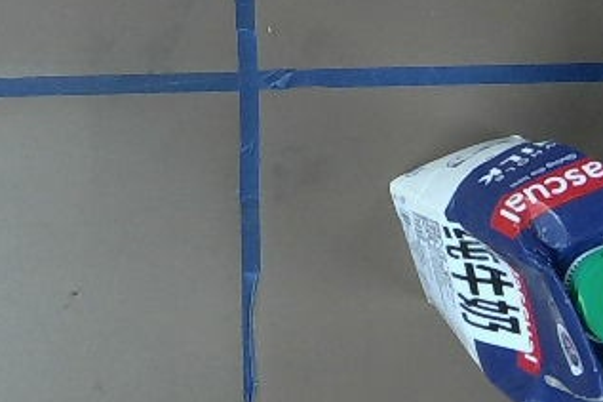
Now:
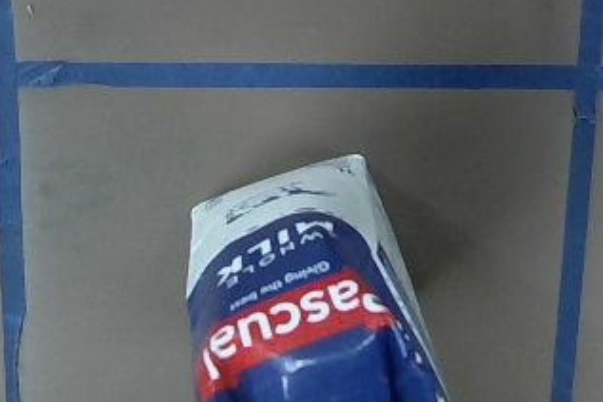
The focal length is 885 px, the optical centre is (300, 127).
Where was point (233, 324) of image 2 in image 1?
[520, 192]
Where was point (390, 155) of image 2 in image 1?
[542, 135]
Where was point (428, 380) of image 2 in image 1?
out of view
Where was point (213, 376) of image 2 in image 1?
[516, 220]
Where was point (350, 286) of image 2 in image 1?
[596, 164]
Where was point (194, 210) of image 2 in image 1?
[393, 183]
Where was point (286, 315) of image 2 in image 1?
[556, 183]
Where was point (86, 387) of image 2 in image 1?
[306, 332]
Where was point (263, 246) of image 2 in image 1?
[512, 158]
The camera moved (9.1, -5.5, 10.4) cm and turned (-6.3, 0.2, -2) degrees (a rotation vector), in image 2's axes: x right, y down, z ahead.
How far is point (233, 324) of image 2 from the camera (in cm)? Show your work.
Same point in image 1: (520, 192)
Lens distortion: small
With the camera's turn undone = (520, 192) rotated by (6.3, -0.2, 2) degrees = (515, 102)
Shift in x = 515 − 233 = 282 px
Pixels from centre = 515 − 300 = 215 px
Depth = (focal length × move right − pixels from centre × move ahead) / shift = (885 × 9.1 − 215 × 10.4) / 282 = (8053.5 − 2236) / 282 = 5817.5 / 282 = 20.6 cm
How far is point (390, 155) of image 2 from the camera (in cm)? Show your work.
Same point in image 1: (542, 135)
Lens distortion: small
With the camera's turn undone = (542, 135) rotated by (6.3, -0.2, 2) degrees = (541, 46)
Shift in x = 541 − 390 = 151 px
Pixels from centre = 541 − 300 = 241 px
Depth = (focal length × move right − pixels from centre × move ahead) / shift = (885 × 9.1 − 241 × 10.4) / 151 = (8053.5 − 2506.4) / 151 = 5547.1 / 151 = 36.7 cm
